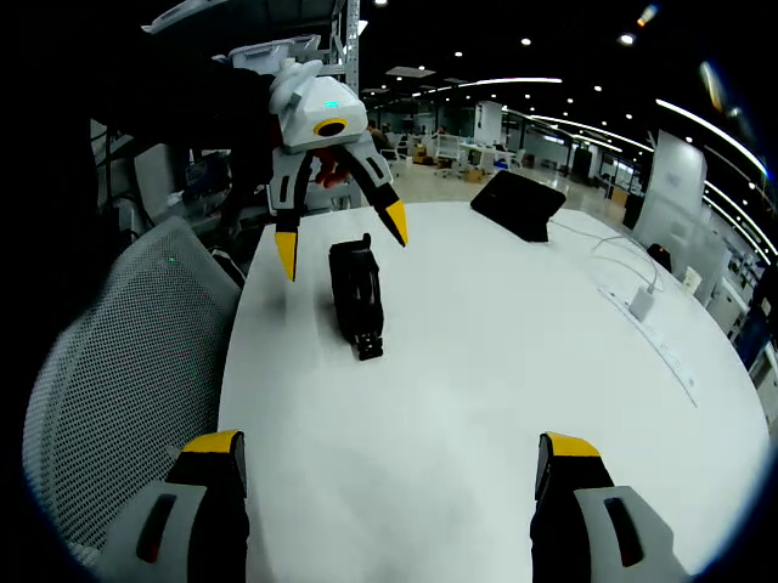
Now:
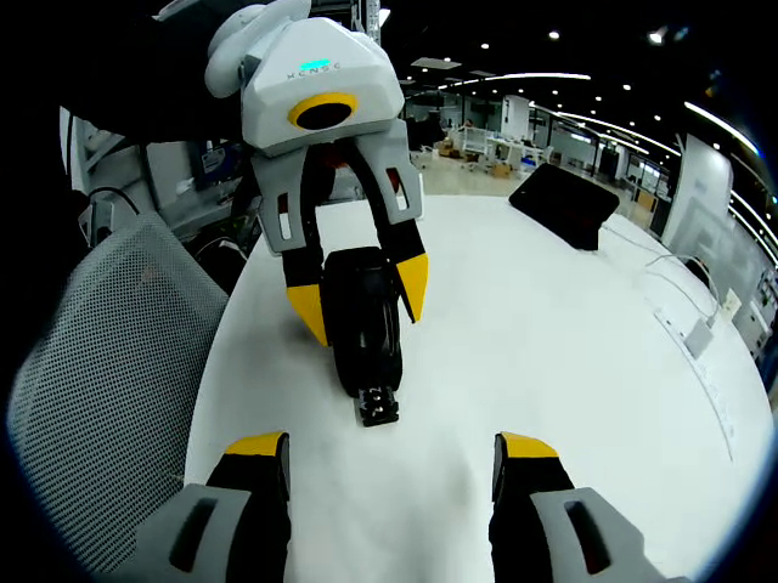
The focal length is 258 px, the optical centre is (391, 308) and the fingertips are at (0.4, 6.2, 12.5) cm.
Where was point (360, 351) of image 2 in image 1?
[356, 302]
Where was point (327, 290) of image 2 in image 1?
[335, 264]
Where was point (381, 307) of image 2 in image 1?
[368, 273]
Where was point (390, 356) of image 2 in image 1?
[376, 307]
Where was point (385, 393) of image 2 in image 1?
[373, 336]
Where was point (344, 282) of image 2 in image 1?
[343, 259]
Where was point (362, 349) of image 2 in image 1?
[358, 300]
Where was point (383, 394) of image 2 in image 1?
[371, 337]
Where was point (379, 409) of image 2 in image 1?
[369, 346]
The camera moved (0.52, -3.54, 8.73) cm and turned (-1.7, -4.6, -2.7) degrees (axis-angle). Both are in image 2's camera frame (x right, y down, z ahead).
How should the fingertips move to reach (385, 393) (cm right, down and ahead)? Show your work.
In image 1: (373, 336)
Lens distortion: small
Without the rotation = (373, 336) rotated by (1.7, 4.6, 2.7) degrees = (393, 328)
Disparity in y = 328 - 393 = -65 px
Pixels from centre = 328 - 308 = 20 px
Depth = (focal length * move down - pixels from centre * move ahead) / disparity = (258 * (-3.54) - 20 * 8.73) / (-65) = (-913.32 - 174.6) / (-65) = -1087.92 / (-65) = 16.7 cm
Right of the camera ~ -0.4 cm
Down from the camera ~ 5.8 cm
Offset = (right, down, depth) - fingertips = (-0.4, 5.8, 16.7) - (0.4, 6.2, 12.5) = (-0.8, -0.4, 4.2) cm
Between the fingers? no
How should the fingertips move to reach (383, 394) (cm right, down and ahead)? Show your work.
In image 1: (371, 337)
Lens distortion: small
Without the rotation = (371, 337) rotated by (1.7, 4.6, 2.7) degrees = (391, 329)
Disparity in y = 329 - 394 = -65 px
Pixels from centre = 329 - 308 = 21 px
Depth = (focal length * move down - pixels from centre * move ahead) / disparity = (258 * (-3.54) - 21 * 8.73) / (-65) = (-913.32 - 183.33) / (-65) = -1096.65 / (-65) = 16.9 cm
Right of the camera ~ -0.5 cm
Down from the camera ~ 5.9 cm
Offset = (right, down, depth) - fingertips = (-0.5, 5.9, 16.9) - (0.4, 6.2, 12.5) = (-0.9, -0.3, 4.4) cm
Between the fingers? no
